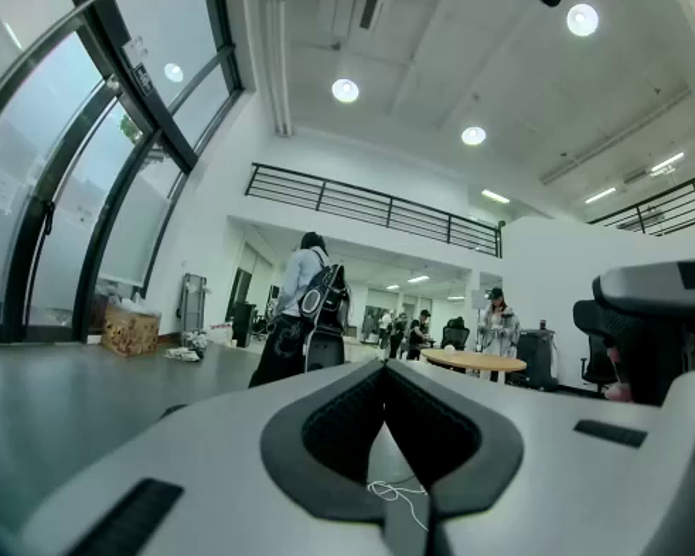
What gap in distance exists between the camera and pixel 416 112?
3.688 metres

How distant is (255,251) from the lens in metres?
5.391

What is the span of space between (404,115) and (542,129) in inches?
126.94

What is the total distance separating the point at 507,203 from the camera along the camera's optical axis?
485.3cm

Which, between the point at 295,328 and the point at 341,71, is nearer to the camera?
the point at 295,328

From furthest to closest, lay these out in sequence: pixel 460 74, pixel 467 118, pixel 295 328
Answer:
1. pixel 467 118
2. pixel 460 74
3. pixel 295 328

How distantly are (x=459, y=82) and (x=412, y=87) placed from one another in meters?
0.929

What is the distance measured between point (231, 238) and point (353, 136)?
10.734 ft

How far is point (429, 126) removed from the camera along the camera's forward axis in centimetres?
400.0

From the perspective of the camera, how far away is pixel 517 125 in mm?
3113

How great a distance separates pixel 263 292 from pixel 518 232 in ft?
23.126

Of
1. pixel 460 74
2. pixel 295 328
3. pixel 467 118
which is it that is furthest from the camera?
pixel 467 118

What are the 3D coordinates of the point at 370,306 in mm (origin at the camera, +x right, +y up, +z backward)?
(698, -898, -6733)

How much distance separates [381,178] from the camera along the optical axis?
14.024 ft

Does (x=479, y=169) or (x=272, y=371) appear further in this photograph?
(x=479, y=169)

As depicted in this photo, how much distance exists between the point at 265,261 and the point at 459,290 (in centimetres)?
558.6

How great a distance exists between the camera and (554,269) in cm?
315.4

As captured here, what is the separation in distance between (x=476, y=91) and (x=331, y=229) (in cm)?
400.8

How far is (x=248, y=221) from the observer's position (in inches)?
145.98

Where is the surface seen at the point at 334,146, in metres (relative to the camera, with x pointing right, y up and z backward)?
(-0.346, 2.816, -4.166)

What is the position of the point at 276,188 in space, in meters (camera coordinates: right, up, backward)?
(-1.373, 1.655, -3.842)

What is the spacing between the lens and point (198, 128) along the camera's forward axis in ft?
7.731
